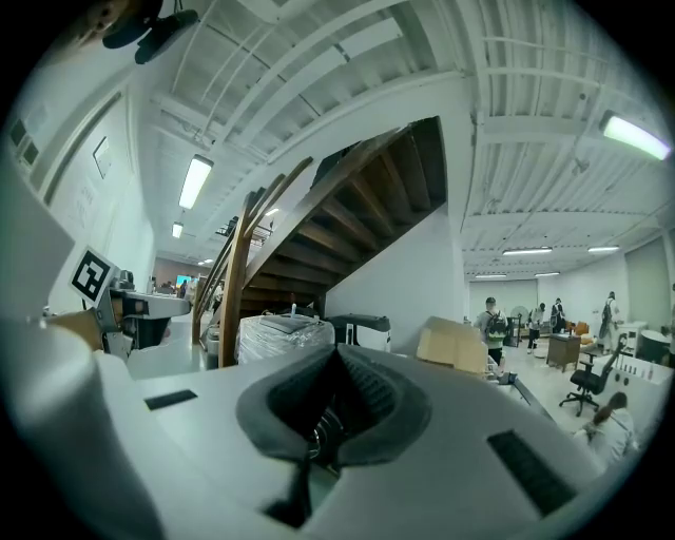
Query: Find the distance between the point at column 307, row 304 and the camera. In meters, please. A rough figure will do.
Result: 2.45 meters
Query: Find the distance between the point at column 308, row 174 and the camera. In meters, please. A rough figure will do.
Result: 1.37 meters
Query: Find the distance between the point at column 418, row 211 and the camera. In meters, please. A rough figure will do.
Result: 1.75 meters
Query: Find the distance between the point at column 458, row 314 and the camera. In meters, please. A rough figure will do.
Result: 1.55 meters
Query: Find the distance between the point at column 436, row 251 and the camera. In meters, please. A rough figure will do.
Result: 1.69 meters
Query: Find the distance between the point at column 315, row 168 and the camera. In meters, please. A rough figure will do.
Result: 1.29 meters
